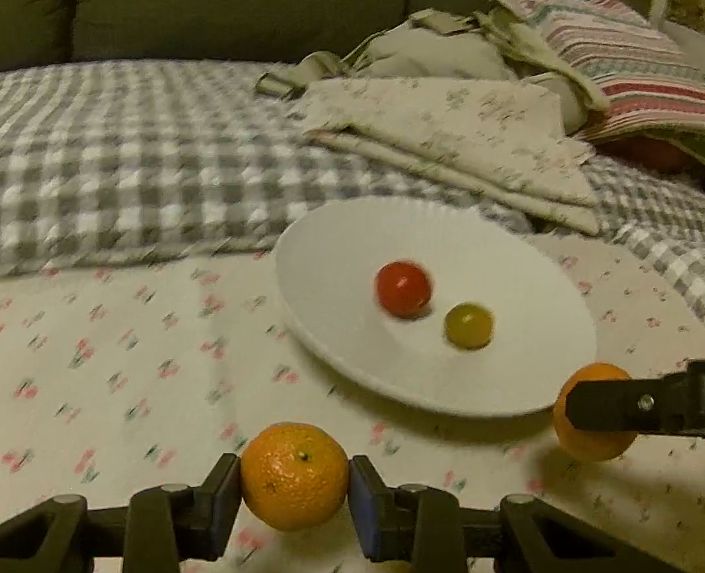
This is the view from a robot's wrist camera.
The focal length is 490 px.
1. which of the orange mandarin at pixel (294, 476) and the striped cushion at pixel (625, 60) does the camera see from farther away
striped cushion
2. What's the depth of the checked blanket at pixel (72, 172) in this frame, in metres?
0.315
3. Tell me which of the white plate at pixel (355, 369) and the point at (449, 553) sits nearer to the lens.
point at (449, 553)
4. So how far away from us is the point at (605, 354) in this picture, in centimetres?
33.1
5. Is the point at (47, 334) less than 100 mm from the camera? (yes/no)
No.
